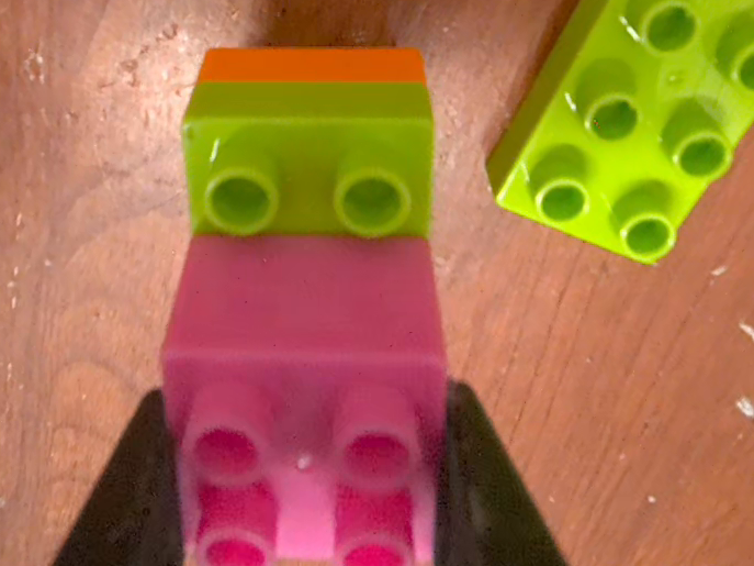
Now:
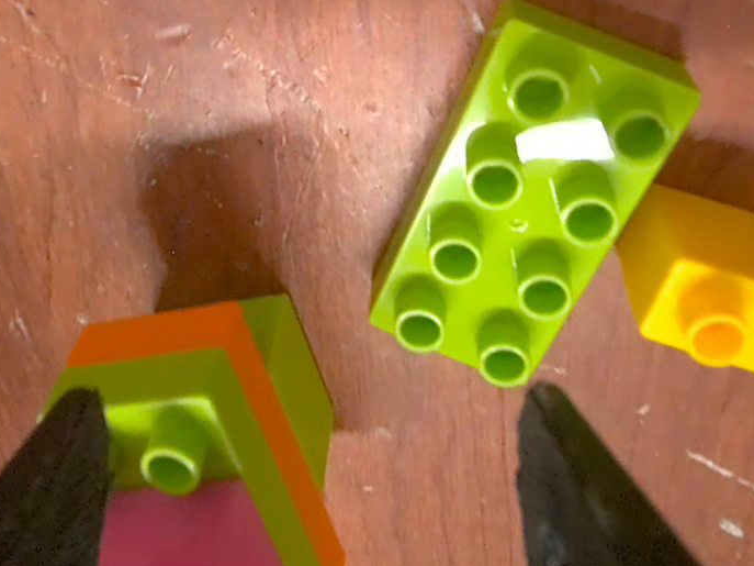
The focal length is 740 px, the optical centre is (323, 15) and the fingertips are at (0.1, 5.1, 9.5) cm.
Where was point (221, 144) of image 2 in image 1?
out of view
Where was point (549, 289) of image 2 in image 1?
[708, 148]
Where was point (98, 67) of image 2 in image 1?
out of view
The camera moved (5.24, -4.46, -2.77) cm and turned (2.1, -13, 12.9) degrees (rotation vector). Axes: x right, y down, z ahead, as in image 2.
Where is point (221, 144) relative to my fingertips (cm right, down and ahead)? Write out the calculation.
Match in image 1: out of view, so can't triangulate
Depth by eye ≈ 14.0 cm
Right of the camera = (x - centre x) · depth / focal length = (221 - 323) · 14.0 / 740 = -1.9 cm
Down from the camera = (y - centre y) · depth / focal length = (144 - 15) · 14.0 / 740 = 2.4 cm
From the fingertips = (right, down, depth) - fingertips = (-1.9, 2.4, 14.0) - (0.1, 5.1, 9.5) = (-2.0, -2.7, 4.5) cm
Is that point where the fingertips would close? no
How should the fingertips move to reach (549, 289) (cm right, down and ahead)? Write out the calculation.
Match in image 1: (708, 148)
Lens distortion: small
With the camera's turn undone = (708, 148) rotated by (-2.1, 13, -12.9) degrees = (986, 75)
Shift in x = 986 - 549 = 437 px
Pixels from centre = 986 - 323 = 663 px
Depth = (focal length · move right - pixels from centre · move ahead) / shift = (740 · 5.24 - 663 · (-2.77)) / 437 = (3877.6 - (-1836.51)) / 437 = 5714.11 / 437 = 13.1 cm
Right of the camera ≈ 4.0 cm
Down from the camera ≈ 4.5 cm
From the fingertips = (right, down, depth) - fingertips = (4.0, 4.5, 13.1) - (0.1, 5.1, 9.5) = (3.9, -0.6, 3.6) cm
Is that point where the fingertips would close? no
